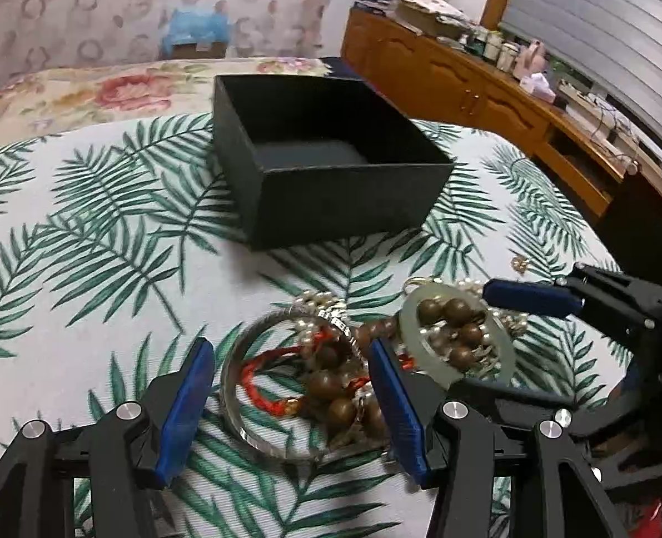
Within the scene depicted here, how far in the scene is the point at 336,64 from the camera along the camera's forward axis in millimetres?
1334

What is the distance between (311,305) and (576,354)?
208 mm

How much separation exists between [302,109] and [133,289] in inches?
7.59

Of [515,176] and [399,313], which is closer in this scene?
[399,313]

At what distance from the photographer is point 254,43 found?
170.9 cm

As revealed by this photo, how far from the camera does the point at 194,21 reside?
56.16 inches

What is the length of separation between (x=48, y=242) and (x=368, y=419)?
20.1 centimetres

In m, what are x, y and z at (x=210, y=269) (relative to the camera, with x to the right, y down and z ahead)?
(-0.064, 0.000, 0.175)

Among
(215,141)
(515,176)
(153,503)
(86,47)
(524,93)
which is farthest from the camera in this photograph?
(86,47)

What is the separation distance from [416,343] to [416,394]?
0.198 ft

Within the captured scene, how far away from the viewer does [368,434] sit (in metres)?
0.135

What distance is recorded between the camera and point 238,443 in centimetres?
12.5

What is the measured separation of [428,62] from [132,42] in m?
1.612

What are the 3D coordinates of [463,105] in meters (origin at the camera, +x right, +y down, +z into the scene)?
(0.629, -0.740, 1.367)

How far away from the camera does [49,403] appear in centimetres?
10.5

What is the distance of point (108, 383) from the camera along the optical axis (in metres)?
0.122

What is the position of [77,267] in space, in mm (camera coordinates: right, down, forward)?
(-138, 0, 151)

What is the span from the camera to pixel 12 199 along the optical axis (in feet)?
0.529

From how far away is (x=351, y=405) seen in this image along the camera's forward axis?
134mm

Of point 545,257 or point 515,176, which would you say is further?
point 515,176

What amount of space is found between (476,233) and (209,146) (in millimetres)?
224

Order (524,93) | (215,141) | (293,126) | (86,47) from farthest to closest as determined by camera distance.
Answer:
(86,47) → (524,93) → (293,126) → (215,141)

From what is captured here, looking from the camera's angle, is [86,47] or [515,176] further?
[86,47]
